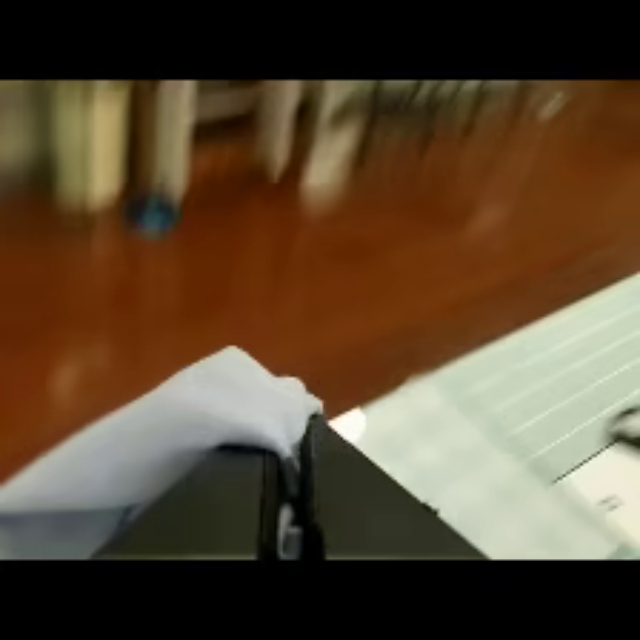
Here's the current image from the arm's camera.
The depth at the spot at (547, 435) is 1037 mm.
The depth at the spot at (535, 355) is 1182 mm.
The depth at the spot at (570, 335) is 1240 mm.
The depth at the spot at (627, 404) is 1115 mm.
The depth at the spot at (561, 324) is 1263 mm.
